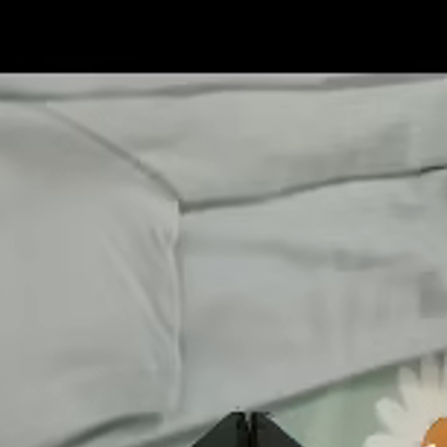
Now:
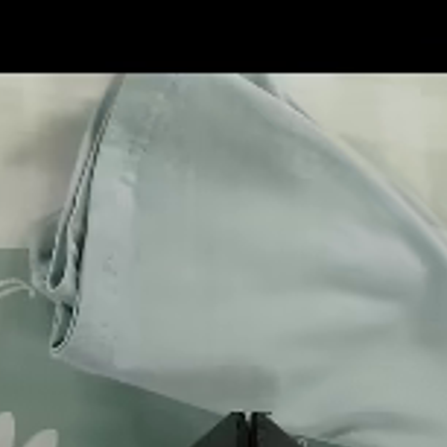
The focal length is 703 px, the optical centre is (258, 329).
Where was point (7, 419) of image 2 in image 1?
out of view
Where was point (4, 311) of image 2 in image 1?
out of view
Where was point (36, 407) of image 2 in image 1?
out of view
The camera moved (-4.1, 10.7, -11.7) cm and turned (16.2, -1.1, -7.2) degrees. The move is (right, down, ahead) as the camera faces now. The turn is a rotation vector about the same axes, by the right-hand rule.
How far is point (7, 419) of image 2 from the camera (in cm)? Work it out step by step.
In image 1: out of view, so can't triangulate
Depth by eye ~ 31.8 cm
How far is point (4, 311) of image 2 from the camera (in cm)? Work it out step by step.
In image 1: out of view, so can't triangulate
Depth by eye ~ 32.3 cm
